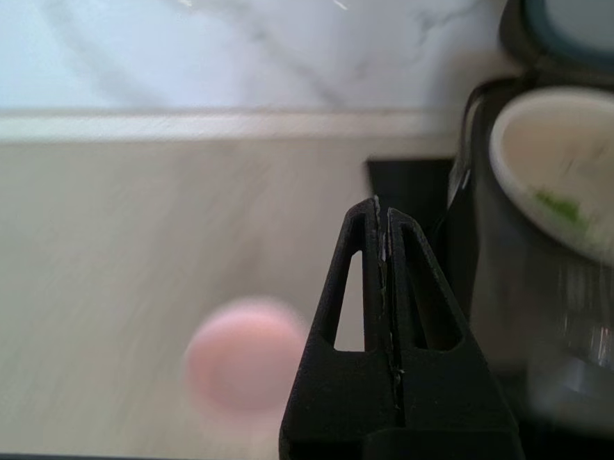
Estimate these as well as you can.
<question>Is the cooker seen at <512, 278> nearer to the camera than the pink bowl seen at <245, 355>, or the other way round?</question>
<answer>the cooker</answer>
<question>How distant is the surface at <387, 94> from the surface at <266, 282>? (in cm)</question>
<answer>34.1 cm</answer>
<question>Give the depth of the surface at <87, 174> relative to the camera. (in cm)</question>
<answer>63.8 cm</answer>
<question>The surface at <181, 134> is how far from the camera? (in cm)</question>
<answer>68.6 cm</answer>
